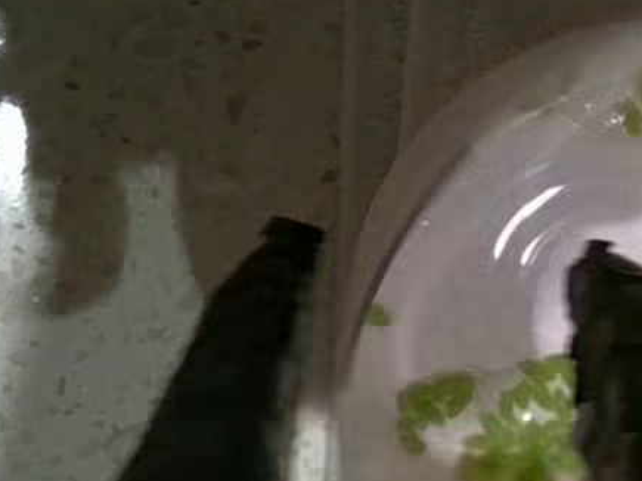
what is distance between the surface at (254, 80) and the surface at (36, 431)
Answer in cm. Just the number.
8.1

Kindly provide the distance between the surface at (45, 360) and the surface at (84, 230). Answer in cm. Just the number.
2.8

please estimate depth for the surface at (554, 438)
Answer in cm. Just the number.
19.4

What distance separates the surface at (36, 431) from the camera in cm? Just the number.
18.9

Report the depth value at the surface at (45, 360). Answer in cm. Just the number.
18.5

